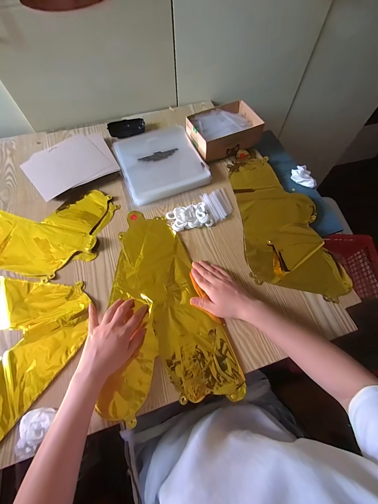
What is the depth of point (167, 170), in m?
0.592
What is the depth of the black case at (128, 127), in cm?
67.2
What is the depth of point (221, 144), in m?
0.591
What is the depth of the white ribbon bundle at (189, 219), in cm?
52.7
